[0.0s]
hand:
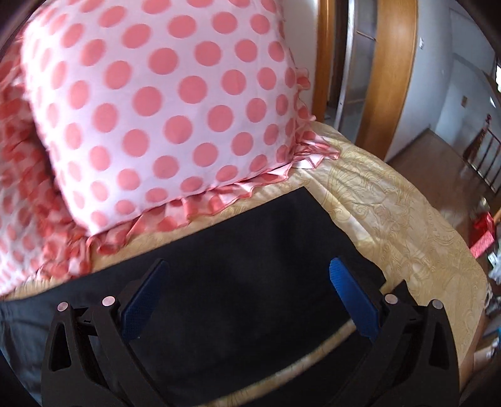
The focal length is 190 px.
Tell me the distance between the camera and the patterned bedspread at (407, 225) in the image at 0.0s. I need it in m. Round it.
0.20

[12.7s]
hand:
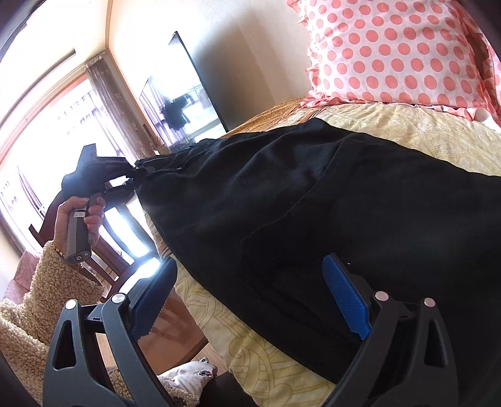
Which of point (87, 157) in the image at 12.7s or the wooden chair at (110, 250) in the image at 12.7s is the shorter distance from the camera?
point (87, 157) in the image at 12.7s

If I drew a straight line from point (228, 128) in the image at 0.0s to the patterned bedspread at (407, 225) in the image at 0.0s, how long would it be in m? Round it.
0.27

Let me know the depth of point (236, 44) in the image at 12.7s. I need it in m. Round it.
0.62

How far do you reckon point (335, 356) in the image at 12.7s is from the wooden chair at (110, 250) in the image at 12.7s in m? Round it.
0.88

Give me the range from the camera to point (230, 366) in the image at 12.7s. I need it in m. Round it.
0.09

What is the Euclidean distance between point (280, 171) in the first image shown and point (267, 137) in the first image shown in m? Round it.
0.05

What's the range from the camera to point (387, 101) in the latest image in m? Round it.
0.29

